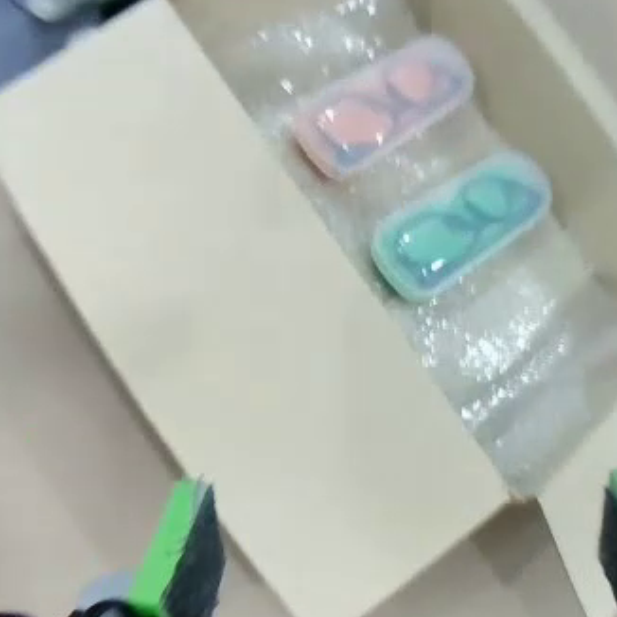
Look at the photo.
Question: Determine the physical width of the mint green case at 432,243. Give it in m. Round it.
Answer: 0.07m

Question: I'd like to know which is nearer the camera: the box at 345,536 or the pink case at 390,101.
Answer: the box

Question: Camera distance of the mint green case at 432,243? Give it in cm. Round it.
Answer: 48cm

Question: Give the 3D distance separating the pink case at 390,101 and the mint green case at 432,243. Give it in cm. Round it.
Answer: 11cm

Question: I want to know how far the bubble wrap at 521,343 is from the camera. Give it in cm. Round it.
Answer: 50cm

